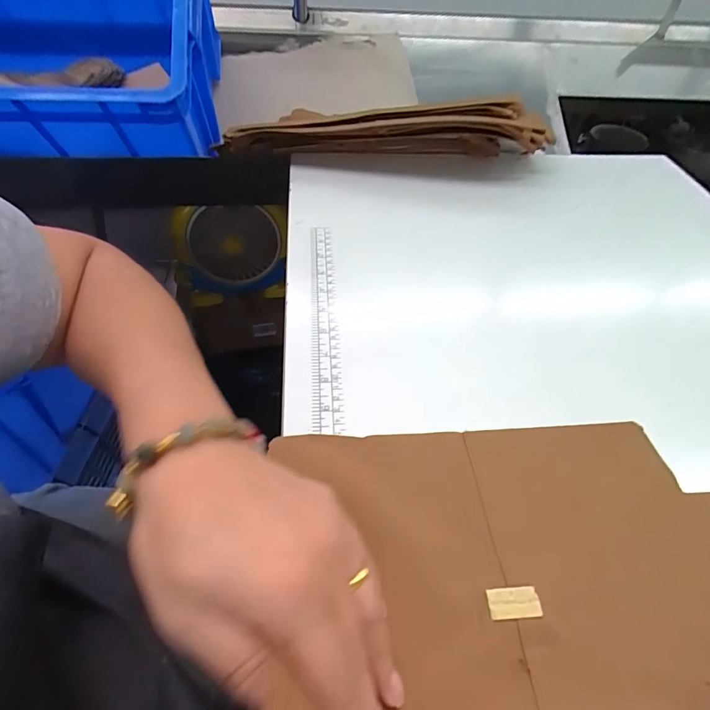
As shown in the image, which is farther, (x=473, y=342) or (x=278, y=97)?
(x=278, y=97)

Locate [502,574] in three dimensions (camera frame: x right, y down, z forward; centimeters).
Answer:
(8.3, 12.4, 23.0)

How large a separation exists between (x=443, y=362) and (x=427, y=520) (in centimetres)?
44.5

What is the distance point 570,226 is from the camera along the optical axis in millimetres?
496

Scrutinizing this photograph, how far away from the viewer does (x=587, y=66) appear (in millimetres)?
810

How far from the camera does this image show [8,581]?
210 mm

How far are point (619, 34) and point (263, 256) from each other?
84.6cm

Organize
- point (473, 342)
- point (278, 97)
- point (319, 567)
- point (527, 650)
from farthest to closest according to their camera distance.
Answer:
1. point (278, 97)
2. point (473, 342)
3. point (527, 650)
4. point (319, 567)

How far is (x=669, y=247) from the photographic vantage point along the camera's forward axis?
1.728 feet

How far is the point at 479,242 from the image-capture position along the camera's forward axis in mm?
517

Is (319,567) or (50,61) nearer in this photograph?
(319,567)

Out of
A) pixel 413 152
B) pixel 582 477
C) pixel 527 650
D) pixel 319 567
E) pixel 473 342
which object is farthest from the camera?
pixel 473 342

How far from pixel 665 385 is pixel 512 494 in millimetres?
475

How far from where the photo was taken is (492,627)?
21.3cm

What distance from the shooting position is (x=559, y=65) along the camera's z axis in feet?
2.629

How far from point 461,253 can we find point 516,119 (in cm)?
16.0

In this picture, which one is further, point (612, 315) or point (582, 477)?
point (612, 315)

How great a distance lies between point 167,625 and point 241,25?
89.5 centimetres

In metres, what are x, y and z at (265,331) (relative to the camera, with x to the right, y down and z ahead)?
(-0.200, -0.053, 0.908)

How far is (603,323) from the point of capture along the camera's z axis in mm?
582

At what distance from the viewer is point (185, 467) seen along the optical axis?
0.180 metres

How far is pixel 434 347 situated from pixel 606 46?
72.8cm

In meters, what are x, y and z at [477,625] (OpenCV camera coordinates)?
(0.064, 0.142, 0.214)
